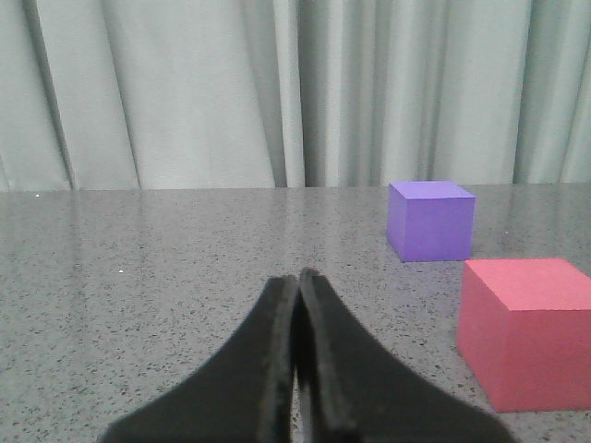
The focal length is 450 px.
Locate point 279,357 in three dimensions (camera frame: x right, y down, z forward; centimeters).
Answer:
(-0.3, 2.7, 7.8)

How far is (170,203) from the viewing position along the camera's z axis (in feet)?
1.964

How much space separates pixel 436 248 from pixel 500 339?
7.28 inches

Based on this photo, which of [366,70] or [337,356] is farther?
[366,70]

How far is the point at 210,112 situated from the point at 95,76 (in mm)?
156

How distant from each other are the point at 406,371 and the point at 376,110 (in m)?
0.624

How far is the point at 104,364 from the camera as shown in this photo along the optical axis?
0.276 metres

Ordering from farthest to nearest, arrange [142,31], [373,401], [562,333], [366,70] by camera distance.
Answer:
[366,70] → [142,31] → [562,333] → [373,401]

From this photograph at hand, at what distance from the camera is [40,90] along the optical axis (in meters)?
0.626

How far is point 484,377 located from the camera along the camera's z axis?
247 mm

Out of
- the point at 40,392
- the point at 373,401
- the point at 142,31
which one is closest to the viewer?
the point at 373,401

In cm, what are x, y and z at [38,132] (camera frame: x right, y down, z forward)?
(-36.0, -9.6, 63.8)

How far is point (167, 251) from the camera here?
443 mm

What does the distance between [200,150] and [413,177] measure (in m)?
0.317

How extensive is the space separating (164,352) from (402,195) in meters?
0.238

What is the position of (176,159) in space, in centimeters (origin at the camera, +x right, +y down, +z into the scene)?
(-17.4, -6.1, 66.0)

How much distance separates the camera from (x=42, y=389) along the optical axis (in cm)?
25.4

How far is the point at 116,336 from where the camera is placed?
0.304 m

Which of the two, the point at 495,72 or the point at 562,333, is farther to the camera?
the point at 495,72

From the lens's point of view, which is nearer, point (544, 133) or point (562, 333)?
point (562, 333)

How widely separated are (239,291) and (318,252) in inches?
3.99

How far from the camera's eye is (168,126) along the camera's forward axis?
0.645 m

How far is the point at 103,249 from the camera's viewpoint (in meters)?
0.450
